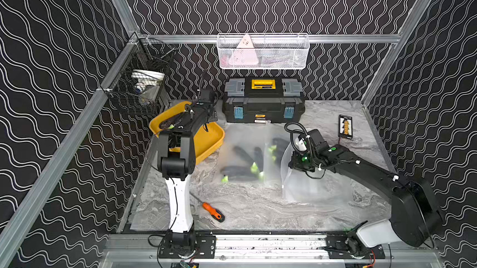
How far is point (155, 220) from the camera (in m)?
0.824
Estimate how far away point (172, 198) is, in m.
0.616
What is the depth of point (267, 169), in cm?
93.7
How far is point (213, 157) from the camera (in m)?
0.995
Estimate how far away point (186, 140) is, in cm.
58.2
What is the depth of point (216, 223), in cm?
81.6
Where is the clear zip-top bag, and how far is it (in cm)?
(240, 160), 97.5 cm
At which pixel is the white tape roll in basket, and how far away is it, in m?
(142, 77), 0.807 m
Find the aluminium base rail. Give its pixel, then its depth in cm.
(124, 248), 76.8 cm
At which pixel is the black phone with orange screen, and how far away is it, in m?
(344, 122), 1.109 m
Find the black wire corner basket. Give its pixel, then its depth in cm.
(137, 79), 90.7 cm
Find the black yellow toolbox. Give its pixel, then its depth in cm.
(256, 101), 99.9 cm
